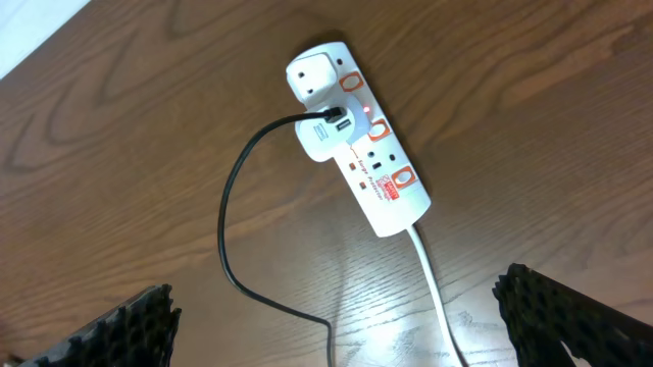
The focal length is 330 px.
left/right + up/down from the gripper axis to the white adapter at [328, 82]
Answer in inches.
0.1 to the right, 1.0 up

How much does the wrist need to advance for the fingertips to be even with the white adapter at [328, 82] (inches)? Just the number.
10.5

